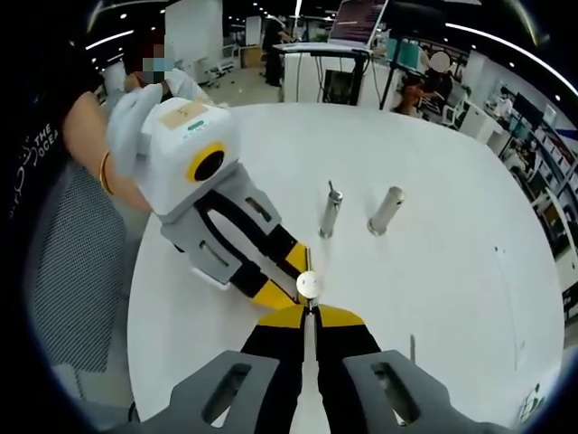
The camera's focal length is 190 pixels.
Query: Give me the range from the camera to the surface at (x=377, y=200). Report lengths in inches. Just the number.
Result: 10.2
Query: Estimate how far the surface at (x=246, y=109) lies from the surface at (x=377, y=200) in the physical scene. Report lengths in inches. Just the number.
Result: 15.6
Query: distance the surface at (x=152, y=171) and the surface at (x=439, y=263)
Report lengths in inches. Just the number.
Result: 11.9
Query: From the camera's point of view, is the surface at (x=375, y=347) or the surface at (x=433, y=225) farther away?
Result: surface at (x=433, y=225)
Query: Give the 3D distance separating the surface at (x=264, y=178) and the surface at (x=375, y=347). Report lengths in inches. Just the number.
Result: 9.9
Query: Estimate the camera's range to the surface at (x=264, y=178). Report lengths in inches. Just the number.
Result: 10.7
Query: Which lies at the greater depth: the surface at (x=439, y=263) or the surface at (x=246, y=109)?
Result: surface at (x=246, y=109)
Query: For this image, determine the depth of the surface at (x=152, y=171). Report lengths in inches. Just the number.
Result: 2.8
